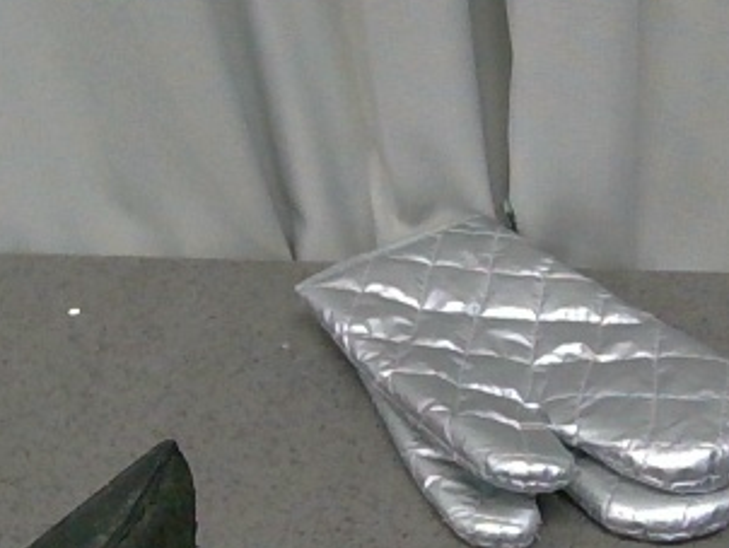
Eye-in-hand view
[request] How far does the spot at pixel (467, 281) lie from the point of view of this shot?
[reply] About 59.0 centimeters
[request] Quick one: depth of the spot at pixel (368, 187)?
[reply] About 67.0 centimeters
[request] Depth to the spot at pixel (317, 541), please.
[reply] About 46.7 centimeters
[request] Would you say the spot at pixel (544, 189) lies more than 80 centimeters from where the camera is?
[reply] No
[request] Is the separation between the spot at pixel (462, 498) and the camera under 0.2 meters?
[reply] No
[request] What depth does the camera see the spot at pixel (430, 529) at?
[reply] About 46.8 centimeters
